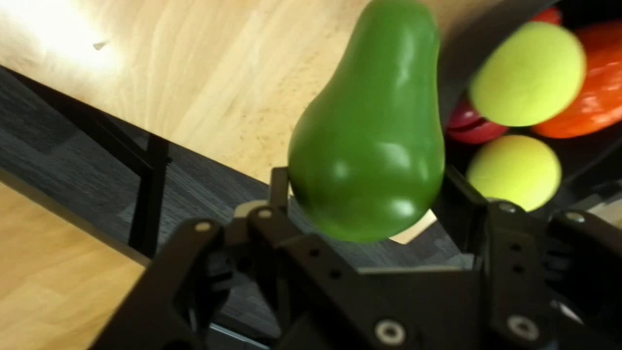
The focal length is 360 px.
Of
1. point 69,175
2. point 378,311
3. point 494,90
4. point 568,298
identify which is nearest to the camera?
point 378,311

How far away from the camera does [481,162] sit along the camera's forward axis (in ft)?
0.873

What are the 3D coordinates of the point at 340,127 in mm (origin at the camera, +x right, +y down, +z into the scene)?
(11, -19, 131)

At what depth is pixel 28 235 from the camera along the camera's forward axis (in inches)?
18.60

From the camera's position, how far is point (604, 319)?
10.6 centimetres

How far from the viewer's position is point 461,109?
10.18 inches

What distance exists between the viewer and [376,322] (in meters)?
0.071

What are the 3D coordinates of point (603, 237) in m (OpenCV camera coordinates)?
(0.086, 0.018, 0.105)

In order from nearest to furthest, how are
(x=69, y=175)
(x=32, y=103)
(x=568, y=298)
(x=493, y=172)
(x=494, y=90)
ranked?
(x=568, y=298)
(x=494, y=90)
(x=493, y=172)
(x=32, y=103)
(x=69, y=175)

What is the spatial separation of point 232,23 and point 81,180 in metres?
1.318

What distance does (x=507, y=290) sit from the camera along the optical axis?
0.079 metres

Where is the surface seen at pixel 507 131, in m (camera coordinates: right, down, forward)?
(0.161, -0.038, 0.294)

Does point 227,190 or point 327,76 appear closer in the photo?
point 327,76

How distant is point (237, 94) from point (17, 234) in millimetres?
418

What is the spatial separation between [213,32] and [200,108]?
0.182 ft

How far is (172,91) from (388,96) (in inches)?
6.71

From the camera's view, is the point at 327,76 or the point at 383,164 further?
the point at 327,76

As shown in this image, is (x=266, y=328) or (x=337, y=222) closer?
(x=337, y=222)

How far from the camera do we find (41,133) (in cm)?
114.5

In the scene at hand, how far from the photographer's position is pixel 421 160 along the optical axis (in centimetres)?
13.0

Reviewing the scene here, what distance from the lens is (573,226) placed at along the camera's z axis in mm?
111

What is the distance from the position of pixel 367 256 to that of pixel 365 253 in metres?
0.037

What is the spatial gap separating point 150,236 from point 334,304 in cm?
71.1
